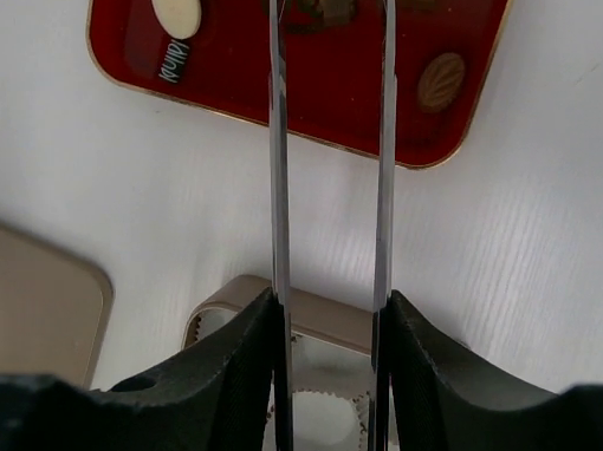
(1) Going from the top of the image toward the bottom, which do you get to later: the brown chocolate located at (441,79) or the smooth tan lid located at (34,304)?
Solution: The smooth tan lid.
(2) To stop the smooth tan lid located at (34,304) from being pushed sideways into the brown chocolate located at (441,79), which side of the smooth tan lid located at (34,304) should a stopper go on, left or right, as the camera sees it?
Solution: Right.
(3) If the photo is rotated 180 degrees, on which side of the smooth tan lid located at (34,304) does the brown chocolate located at (441,79) appear, right or left?
Solution: Left.
